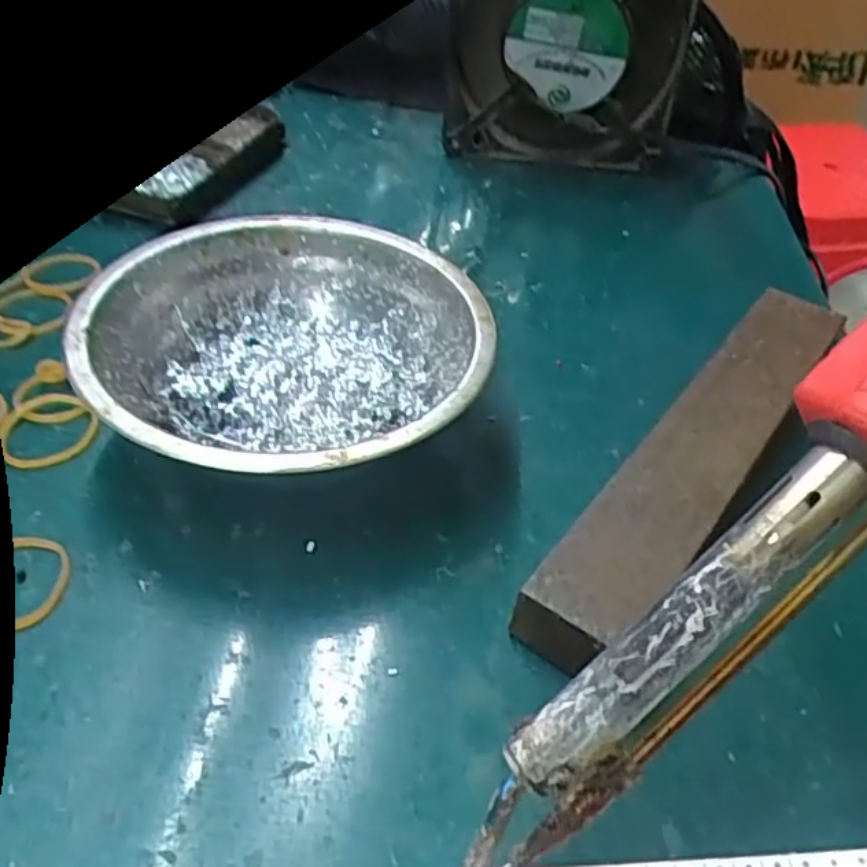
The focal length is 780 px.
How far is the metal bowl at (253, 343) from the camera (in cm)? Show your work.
Edge pixels: (62, 343), (496, 343)
Real size ≈ 14.2 cm
Size in pixels = 496 - 62 = 434 px
Depth = focal length × real size / size in pixels = 780 × 14.2 / 434 = 25.5 cm
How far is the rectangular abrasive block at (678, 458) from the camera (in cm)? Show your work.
Edge pixels: (832, 309), (544, 658)
Real size ≈ 14.6 cm
Size in pixels = √((832 - 544)² + (658 - 309)²) = 452 px
Depth = focal length × real size / size in pixels = 780 × 14.6 / 452 = 25.2 cm
